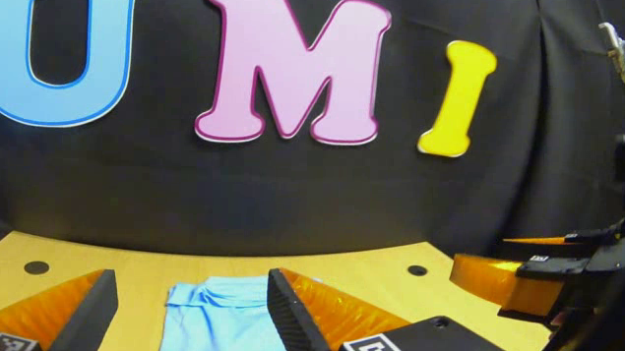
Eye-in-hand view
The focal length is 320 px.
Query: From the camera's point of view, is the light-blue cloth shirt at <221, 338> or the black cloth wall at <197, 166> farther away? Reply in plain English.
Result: Of the two, the black cloth wall at <197, 166> and the light-blue cloth shirt at <221, 338>, the farther is the black cloth wall.
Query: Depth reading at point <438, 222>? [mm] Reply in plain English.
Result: In this image, the depth of point <438, 222> is roughly 810 mm.
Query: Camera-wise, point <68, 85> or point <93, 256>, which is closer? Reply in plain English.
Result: For point <68, 85> versus point <93, 256>, closer to the camera is point <68, 85>.
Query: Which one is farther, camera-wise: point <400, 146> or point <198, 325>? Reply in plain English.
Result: As for point <400, 146> and point <198, 325>, the farther away is point <400, 146>.
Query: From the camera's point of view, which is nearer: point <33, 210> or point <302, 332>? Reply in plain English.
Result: Between point <33, 210> and point <302, 332>, the lens is nearest to point <302, 332>.
